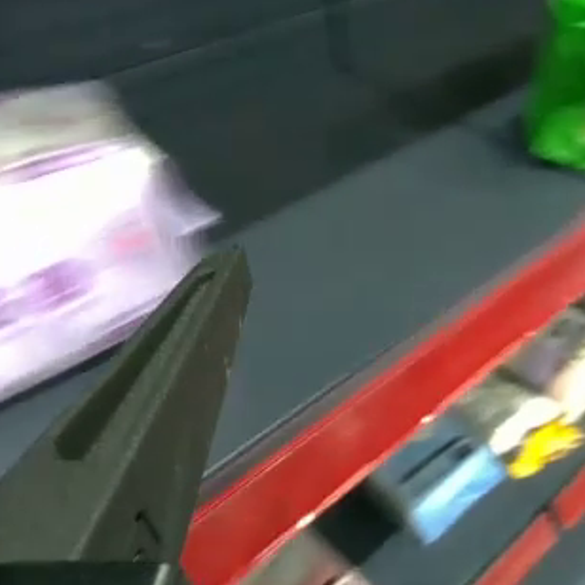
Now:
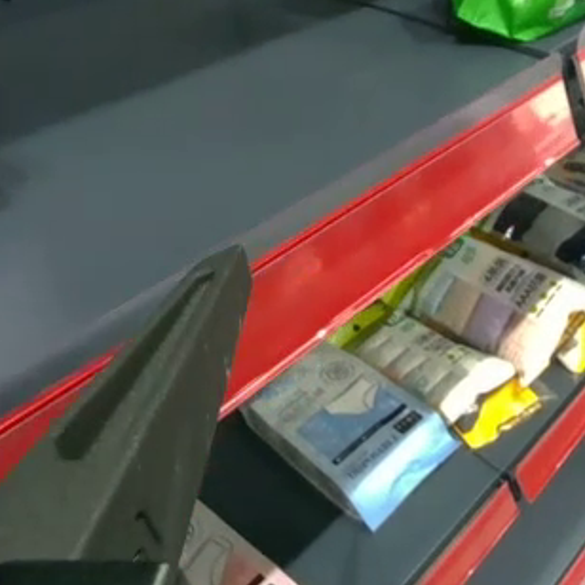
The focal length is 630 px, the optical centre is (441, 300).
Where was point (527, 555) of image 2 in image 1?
[558, 573]
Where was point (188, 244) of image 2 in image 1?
[344, 354]
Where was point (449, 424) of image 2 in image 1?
[497, 455]
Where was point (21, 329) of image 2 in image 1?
[237, 414]
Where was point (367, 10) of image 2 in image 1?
[459, 129]
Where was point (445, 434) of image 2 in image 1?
[494, 463]
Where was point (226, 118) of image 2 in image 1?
[357, 236]
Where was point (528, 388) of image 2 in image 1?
[571, 426]
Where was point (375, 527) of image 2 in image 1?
[429, 542]
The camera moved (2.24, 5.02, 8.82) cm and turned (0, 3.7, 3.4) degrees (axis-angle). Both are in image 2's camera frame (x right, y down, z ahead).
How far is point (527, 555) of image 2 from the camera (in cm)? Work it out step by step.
Same point in image 1: (558, 573)
Lens distortion: small
With the camera's turn undone = (558, 573) rotated by (0, -3.7, -3.4) degrees = (532, 564)
Shift in y = 564 - 555 = 9 px, too small to triangulate
Depth: about 96.4 cm
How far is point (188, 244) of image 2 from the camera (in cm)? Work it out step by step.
Same point in image 1: (344, 354)
Lens distortion: small
With the camera's turn undone = (344, 354) rotated by (0, -3.7, -3.4) degrees = (305, 362)
Shift in y = 362 - 244 = 118 px
Pixels from centre = 362 - 300 = 62 px
Depth = (focal length * move down - pixels from centre * move ahead) / shift = (630 * 5.02 - 62 * 8.82) / 118 = (3162.6 - 546.84) / 118 = 2615.76 / 118 = 22.2 cm
